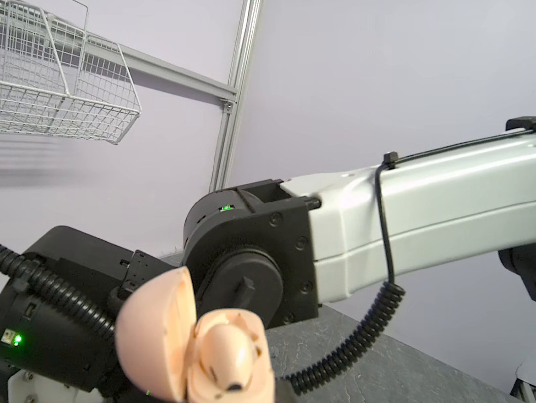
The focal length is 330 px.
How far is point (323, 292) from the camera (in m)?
0.160
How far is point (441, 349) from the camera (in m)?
0.684
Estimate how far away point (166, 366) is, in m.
0.074
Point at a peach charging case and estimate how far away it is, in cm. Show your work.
Pixel: (202, 363)
Edges: (174, 402), (264, 335)
Span in pixels = √((264 - 174)² + (402 - 335)²) = 112 px
Actual span ≈ 2.6 cm
Distance = focal length × actual span / span in pixels = 330 × 2.6 / 112 = 7.7 cm
